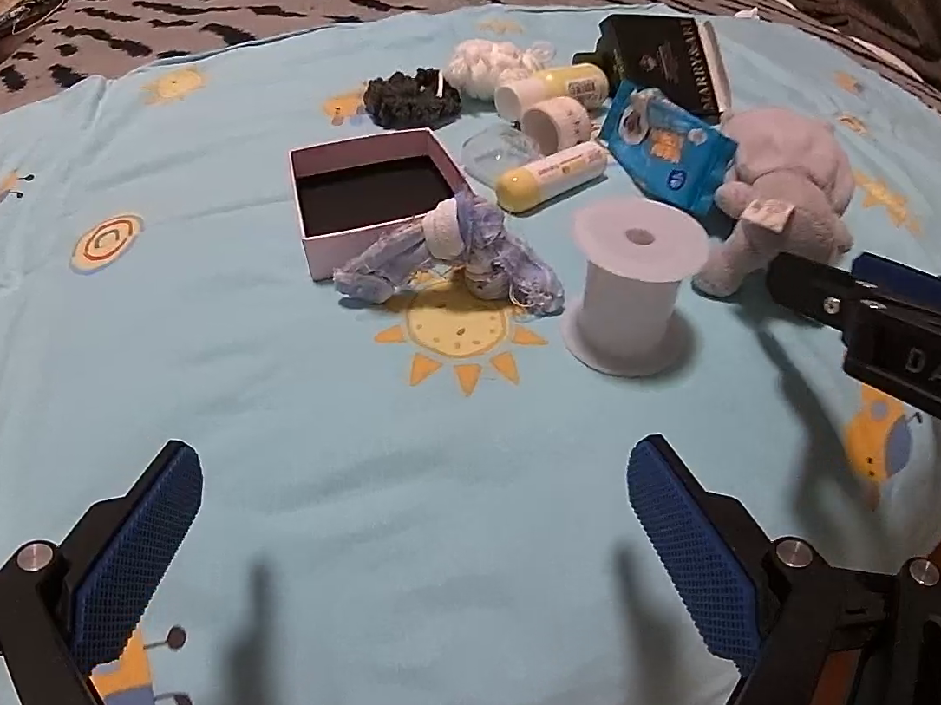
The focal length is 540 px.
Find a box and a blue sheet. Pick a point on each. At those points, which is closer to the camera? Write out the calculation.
Box: pixel (362, 187), depth ≈ 25.9 cm
Blue sheet: pixel (415, 617), depth ≈ 12.7 cm
Compare the depths: 12.7 < 25.9
Answer: blue sheet
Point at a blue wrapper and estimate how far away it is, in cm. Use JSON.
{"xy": [676, 156], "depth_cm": 23.6}
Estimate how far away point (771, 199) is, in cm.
17.0
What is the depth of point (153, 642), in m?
0.118
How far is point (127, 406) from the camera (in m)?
0.177
